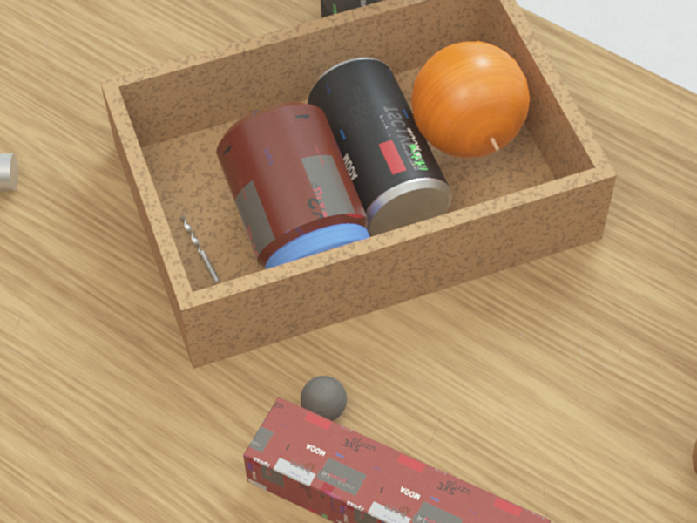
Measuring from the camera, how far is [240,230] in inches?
41.45

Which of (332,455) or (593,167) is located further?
(593,167)

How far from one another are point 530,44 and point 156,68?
263mm

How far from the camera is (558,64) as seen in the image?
1137mm

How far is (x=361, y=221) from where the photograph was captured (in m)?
0.983

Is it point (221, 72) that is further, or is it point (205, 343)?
point (221, 72)

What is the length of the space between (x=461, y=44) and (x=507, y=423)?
0.259 m

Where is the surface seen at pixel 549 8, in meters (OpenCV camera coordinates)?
(0.292, -0.368, 2.170)

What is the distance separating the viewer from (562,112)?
1018mm

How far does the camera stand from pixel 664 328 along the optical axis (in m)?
1.008

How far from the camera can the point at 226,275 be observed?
3.386 feet

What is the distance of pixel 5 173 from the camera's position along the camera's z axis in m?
1.057

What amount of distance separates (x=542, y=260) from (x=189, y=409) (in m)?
0.266

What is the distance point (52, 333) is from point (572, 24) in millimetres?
1314

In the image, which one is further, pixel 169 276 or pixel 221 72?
pixel 221 72

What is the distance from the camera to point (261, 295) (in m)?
0.951

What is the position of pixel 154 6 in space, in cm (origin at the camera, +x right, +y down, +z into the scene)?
(-15.3, -20.1, 117.5)

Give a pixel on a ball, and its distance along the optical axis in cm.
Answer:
(324, 397), 94.9 cm
